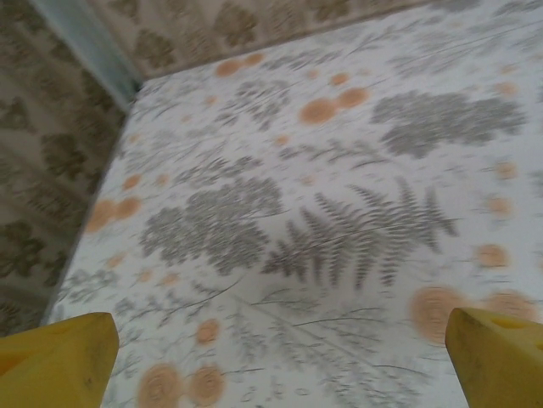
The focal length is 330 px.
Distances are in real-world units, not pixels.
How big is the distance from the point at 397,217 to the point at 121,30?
0.498 m

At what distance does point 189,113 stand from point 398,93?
0.864ft

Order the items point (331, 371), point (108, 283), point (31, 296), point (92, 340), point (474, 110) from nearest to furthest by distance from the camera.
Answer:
point (92, 340) → point (331, 371) → point (474, 110) → point (108, 283) → point (31, 296)

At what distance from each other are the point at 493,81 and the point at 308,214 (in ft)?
0.734

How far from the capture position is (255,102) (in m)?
0.413

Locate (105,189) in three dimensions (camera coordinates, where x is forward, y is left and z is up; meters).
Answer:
(0.410, 0.211, 0.019)

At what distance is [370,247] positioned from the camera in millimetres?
265

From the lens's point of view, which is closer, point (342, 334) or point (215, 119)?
point (342, 334)

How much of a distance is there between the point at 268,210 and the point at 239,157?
84 millimetres

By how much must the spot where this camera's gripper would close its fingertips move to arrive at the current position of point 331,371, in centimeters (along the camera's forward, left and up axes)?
(13.2, -3.7, -8.0)

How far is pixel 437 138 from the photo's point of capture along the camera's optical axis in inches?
11.90

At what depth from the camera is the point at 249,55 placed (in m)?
0.476

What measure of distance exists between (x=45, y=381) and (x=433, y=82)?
382mm

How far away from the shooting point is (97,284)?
0.330 metres

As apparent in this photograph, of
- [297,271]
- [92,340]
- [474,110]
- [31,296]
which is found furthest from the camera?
[31,296]

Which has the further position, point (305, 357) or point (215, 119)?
point (215, 119)

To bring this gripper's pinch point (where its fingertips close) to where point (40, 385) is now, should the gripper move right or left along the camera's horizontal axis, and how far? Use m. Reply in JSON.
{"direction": "left", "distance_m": 0.049}

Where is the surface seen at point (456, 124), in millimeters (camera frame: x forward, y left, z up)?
(304, -168, 74)

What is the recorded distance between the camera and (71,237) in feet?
1.467

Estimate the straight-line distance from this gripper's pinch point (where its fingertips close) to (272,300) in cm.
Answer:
17.8

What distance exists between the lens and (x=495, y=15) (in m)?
0.367

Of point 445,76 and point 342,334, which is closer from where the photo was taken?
point 342,334

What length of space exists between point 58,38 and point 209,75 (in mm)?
221

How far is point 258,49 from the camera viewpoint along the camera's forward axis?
485 millimetres

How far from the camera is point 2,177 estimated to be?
374 millimetres

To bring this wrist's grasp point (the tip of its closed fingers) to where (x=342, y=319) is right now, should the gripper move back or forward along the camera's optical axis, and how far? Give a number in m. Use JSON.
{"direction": "forward", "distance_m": 0.149}

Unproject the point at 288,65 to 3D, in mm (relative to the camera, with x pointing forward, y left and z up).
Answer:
(435, -19, 184)
